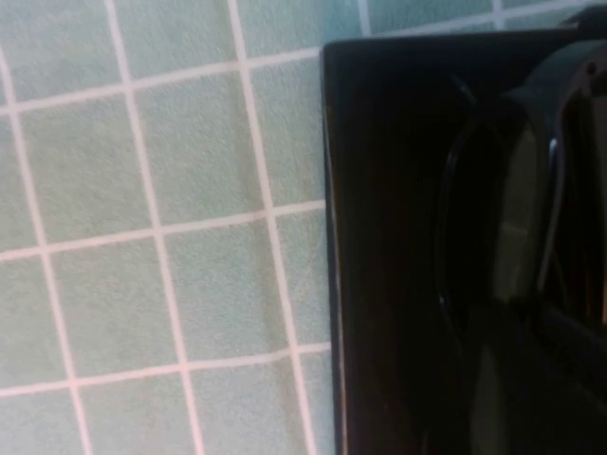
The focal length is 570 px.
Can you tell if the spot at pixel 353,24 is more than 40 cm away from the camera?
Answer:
No.
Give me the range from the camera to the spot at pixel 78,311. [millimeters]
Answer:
206 mm.
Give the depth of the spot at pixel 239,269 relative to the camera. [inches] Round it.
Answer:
8 in.
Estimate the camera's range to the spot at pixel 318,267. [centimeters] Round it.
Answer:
20 cm.
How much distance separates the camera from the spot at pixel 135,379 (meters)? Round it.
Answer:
0.21 m.
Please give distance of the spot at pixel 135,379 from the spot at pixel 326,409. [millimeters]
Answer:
70 mm.
